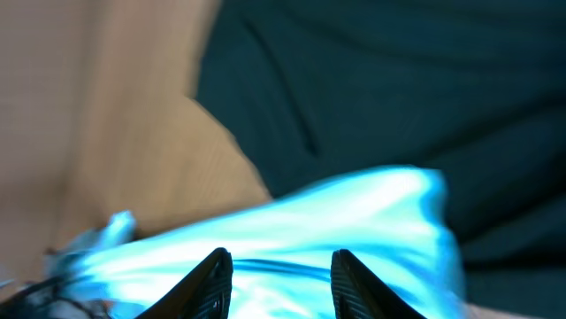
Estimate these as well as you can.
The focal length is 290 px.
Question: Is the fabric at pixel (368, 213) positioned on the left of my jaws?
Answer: No

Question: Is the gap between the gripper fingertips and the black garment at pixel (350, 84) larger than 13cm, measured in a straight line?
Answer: Yes

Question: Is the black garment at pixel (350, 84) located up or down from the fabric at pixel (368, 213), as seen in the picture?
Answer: Up

